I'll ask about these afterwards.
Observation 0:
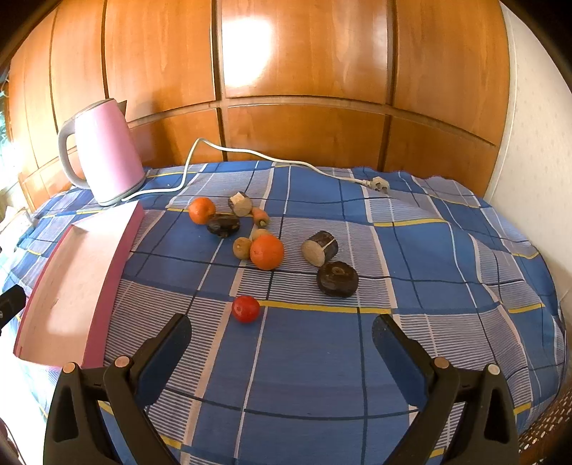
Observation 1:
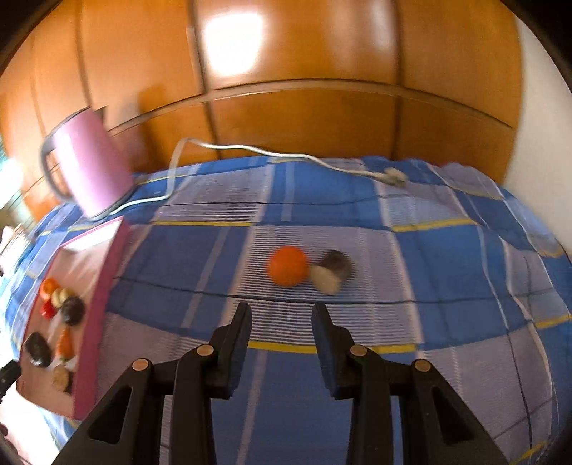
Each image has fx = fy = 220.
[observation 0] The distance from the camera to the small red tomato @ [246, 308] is 7.5 inches.
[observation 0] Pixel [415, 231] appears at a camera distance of 11.3 inches.
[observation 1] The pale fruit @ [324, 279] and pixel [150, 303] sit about 7.2 inches from each other.
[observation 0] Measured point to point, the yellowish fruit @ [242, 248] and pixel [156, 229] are 6.5 inches apart.
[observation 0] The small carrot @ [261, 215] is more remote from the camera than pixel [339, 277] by 3.5 inches.
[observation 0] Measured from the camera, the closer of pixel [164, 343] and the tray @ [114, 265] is pixel [164, 343].
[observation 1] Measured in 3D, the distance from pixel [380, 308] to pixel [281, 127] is 15.0 inches.
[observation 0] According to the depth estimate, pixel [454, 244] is 10.1 inches from the camera.
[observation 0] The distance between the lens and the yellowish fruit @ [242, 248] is 9.9 inches.
